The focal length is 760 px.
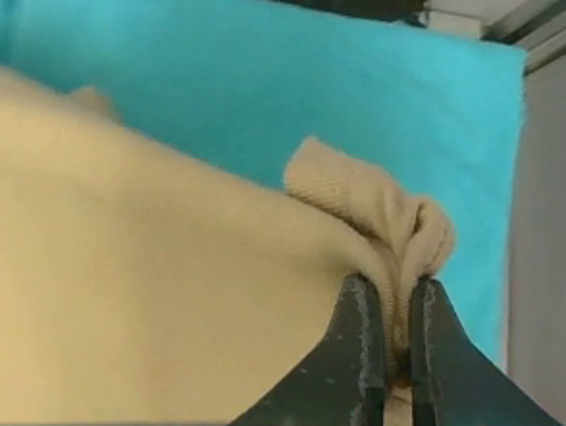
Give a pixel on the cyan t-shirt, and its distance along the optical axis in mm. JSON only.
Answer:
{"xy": [305, 91], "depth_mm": 314}

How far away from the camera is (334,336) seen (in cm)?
11.2

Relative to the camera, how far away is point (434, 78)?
1.058ft

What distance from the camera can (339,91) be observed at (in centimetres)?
31.7

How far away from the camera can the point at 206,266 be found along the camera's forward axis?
0.676ft

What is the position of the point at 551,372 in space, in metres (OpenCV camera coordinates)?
(0.141, 0.085, 0.383)

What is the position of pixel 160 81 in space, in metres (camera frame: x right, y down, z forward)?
(-0.047, -0.051, 0.304)

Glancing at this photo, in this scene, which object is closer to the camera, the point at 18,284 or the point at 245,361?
the point at 245,361

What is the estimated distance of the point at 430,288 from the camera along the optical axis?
134mm

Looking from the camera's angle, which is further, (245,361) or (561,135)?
(561,135)

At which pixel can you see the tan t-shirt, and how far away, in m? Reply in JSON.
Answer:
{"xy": [35, 247], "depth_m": 0.237}

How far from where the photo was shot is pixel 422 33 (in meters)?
0.327

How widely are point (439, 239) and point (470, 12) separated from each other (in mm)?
296

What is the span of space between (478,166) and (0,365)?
0.196 metres

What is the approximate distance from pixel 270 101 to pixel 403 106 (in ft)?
0.186

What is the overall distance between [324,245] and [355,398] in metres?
0.073

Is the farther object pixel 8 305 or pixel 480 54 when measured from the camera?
pixel 480 54

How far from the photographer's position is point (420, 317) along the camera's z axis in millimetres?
119

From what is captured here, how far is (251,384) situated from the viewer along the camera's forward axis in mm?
207
